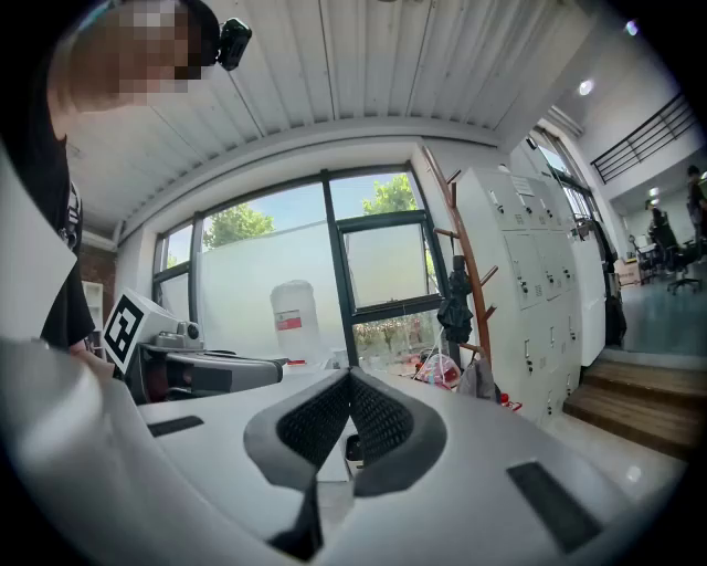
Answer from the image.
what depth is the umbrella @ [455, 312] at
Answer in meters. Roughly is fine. 0.4 meters.
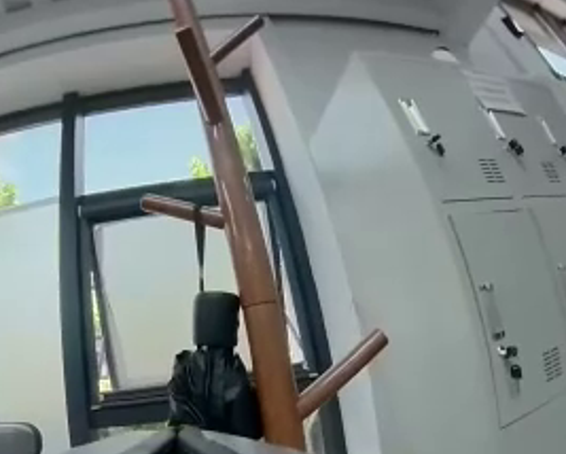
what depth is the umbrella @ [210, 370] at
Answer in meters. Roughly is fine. 0.2 meters.
